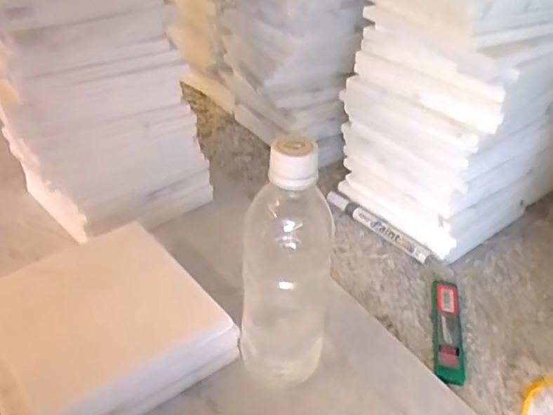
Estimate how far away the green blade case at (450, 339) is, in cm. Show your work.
Edge pixels: (445, 281), (450, 384)
Real span across the view ~ 9.3 cm
Span in the image = sqrt((450 - 445)**2 + (384 - 281)**2) = 103 px
Focal length ~ 550 px
Distance = focal length * real span / span in the image = 550 * 9.3 / 103 = 49.7 cm
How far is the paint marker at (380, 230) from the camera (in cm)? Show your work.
Edge pixels: (328, 193), (427, 258)
Real span across the view ~ 13.4 cm
Span in the image = sqrt((427 - 328)**2 + (258 - 193)**2) = 118 px
Distance = focal length * real span / span in the image = 550 * 13.4 / 118 = 62.5 cm
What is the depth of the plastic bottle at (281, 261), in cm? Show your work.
Edge pixels: (296, 133), (280, 387)
Real span across the view ~ 18.5 cm
Span in the image = sqrt((296 - 280)**2 + (387 - 133)**2) = 255 px
Distance = focal length * real span / span in the image = 550 * 18.5 / 255 = 39.9 cm
